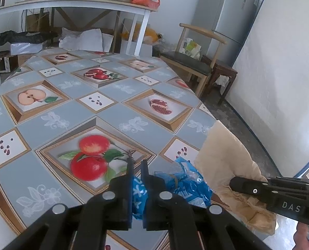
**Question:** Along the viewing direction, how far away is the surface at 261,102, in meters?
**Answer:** Approx. 1.380 meters

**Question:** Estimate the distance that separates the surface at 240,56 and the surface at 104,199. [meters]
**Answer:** Approx. 2.153 meters

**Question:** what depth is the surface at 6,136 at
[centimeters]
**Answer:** Approx. 17.3 centimeters

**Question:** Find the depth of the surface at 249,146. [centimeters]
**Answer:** Approx. 127.5 centimeters

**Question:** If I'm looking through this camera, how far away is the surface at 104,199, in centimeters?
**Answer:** Approx. 7.4 centimeters

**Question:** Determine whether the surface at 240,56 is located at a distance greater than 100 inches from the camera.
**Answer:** No

